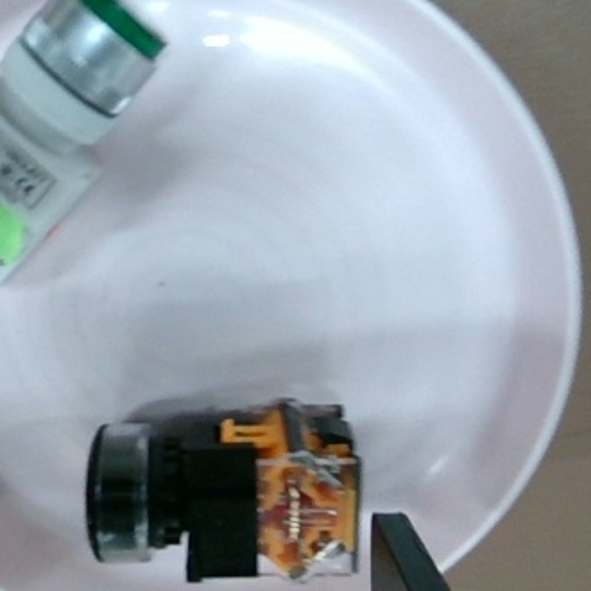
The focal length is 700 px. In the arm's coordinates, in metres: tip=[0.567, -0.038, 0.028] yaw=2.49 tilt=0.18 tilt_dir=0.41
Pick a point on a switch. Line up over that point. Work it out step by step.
Switch: pixel (226, 496)
Spot straight below the gripper: (170, 507)
Gap right in the image ≈ 0.015 m
Gap up in the image ≈ 0.004 m
Image right, in the arm's axes = (cos(yaw), sin(yaw)) = (cos(2.49), sin(2.49)) = (-0.795, 0.606)
Image up, in the arm's axes = (-sin(yaw), cos(yaw)) = (-0.606, -0.795)
Move = gap right × image right + gap up × image up = 0.015 × (-0.795, 0.606) + 0.004 × (-0.606, -0.795) = (-0.014, 0.006) m
Target = tip + move = (0.567, -0.038) + (-0.014, 0.006) = (0.553, -0.032) m
Length of the move = √((-0.014)² + 0.006²) = 0.015 m
Lined up to begin with (within 0.02 m)? 0.015 < 0.02, so yes
